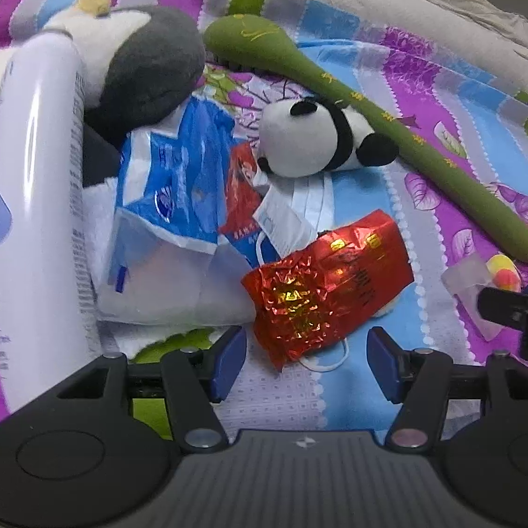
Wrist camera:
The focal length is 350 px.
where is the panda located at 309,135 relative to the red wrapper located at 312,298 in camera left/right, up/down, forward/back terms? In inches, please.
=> 0.0 to the left / 4.1 up / 2.1 forward
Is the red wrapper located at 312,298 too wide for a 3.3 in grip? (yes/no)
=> no
